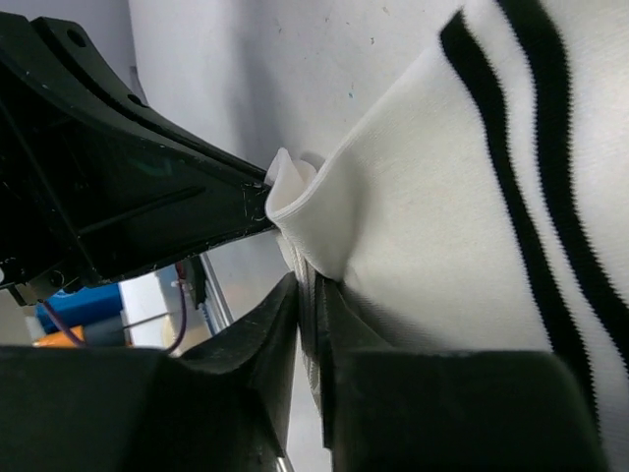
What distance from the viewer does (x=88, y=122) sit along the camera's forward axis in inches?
5.04

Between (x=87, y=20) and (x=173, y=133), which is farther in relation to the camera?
(x=87, y=20)

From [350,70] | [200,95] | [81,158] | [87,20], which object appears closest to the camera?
[350,70]

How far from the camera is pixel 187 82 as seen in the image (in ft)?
0.893

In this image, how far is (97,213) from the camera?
148 mm

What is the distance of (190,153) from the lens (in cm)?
13.9

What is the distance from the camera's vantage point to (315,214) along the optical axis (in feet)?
0.390

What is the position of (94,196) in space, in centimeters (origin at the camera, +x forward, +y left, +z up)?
(14.7, 8.8, 1.5)

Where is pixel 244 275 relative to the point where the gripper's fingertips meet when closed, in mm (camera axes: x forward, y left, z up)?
(109, 47, -9)

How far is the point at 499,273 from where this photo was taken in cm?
8.0

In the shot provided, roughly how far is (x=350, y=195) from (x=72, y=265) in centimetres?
11.6

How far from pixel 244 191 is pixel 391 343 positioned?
7.5 cm

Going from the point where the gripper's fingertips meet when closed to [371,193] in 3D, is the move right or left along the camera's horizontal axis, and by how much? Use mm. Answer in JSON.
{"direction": "right", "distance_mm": 19}

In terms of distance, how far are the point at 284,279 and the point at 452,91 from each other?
0.081 metres

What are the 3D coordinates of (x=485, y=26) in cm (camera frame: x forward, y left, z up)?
(6.8, -2.9, 3.7)

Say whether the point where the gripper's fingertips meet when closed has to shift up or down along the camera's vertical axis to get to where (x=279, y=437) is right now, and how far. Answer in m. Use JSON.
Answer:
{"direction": "down", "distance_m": 0.032}

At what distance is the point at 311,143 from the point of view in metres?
0.132

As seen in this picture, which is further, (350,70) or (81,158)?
(81,158)

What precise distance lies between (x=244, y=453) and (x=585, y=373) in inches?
2.43

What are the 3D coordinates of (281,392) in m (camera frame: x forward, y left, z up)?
(0.100, 0.011, -0.041)

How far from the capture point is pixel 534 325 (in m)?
0.075

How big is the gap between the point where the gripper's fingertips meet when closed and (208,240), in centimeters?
4.3

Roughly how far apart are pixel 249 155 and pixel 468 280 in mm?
133

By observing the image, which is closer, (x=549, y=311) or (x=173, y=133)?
(x=549, y=311)

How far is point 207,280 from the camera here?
1.242 feet

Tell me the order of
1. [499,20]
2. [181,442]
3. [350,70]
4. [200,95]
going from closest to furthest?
[181,442]
[499,20]
[350,70]
[200,95]
